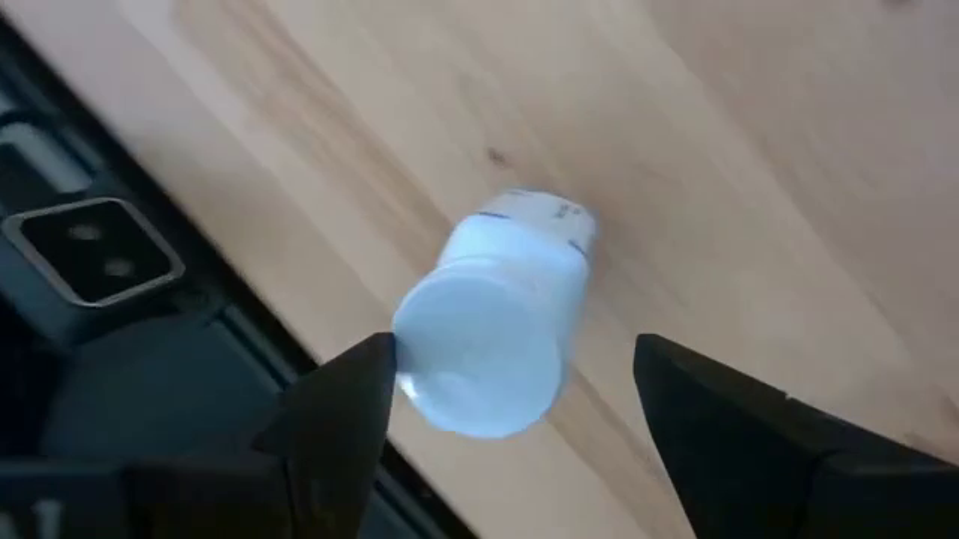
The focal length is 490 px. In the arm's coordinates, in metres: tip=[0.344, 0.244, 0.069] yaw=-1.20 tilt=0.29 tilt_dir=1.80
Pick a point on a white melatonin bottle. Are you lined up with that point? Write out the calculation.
White melatonin bottle: at (499, 324)
Where the gripper would land: (525, 351)
Error right in the image ≈ -0.004 m
Error up in the image ≈ 0.010 m
Image right, in the arm's axes = (cos(yaw), sin(yaw)) = (cos(-1.20), sin(-1.20)) = (0.362, -0.932)
Image up, in the arm's axes = (-sin(yaw), cos(yaw)) = (0.932, 0.362)
Move = error right × image right + error up × image up = -0.004 × (0.362, -0.932) + 0.010 × (0.932, 0.362) = (0.008, 0.007) m
New position = tip + move = (0.344, 0.244) + (0.008, 0.007) = (0.352, 0.251) m
Distance to move = √(0.008² + 0.007²) = 0.011 m
Lined up (within 0.02 m)? 0.011 < 0.02, so yes
